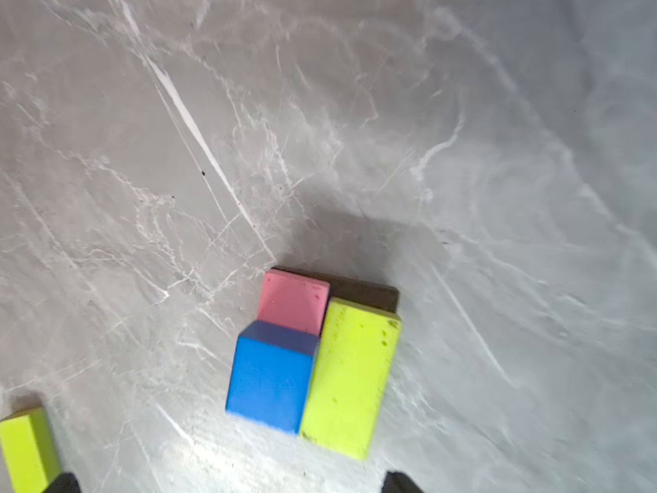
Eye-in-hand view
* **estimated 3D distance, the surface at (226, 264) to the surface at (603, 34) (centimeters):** 19.9
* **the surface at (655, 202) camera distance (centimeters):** 21.4
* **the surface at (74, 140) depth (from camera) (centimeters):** 22.8
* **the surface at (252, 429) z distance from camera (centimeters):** 22.7
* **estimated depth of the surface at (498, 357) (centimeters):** 21.9
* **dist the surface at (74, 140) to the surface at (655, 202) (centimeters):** 30.0
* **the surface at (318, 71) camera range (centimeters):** 21.9
